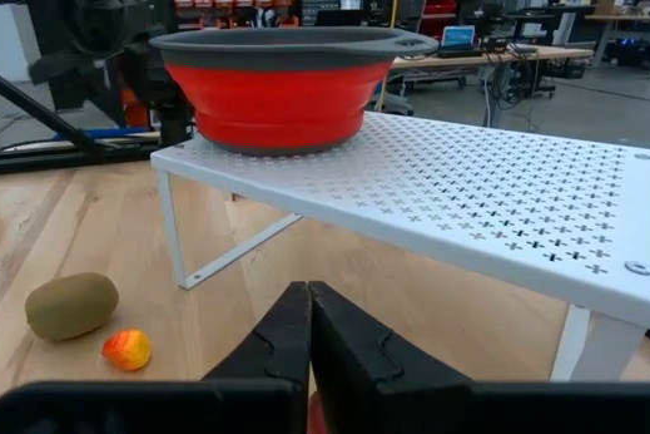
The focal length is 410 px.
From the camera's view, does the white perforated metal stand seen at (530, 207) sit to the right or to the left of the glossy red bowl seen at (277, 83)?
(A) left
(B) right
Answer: (B) right
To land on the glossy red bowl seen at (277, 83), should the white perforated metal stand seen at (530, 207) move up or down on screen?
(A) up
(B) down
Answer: (A) up
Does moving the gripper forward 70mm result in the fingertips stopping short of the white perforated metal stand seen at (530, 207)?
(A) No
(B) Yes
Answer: (B) Yes
